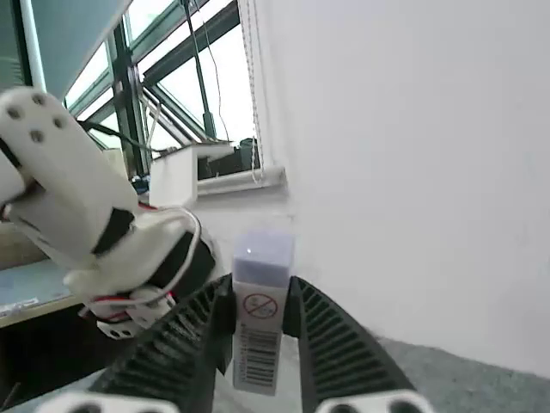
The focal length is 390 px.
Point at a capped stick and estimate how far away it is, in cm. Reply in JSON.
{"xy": [259, 323], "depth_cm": 12.6}
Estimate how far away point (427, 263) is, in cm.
48.1
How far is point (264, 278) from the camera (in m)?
0.118
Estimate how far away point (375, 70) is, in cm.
51.6
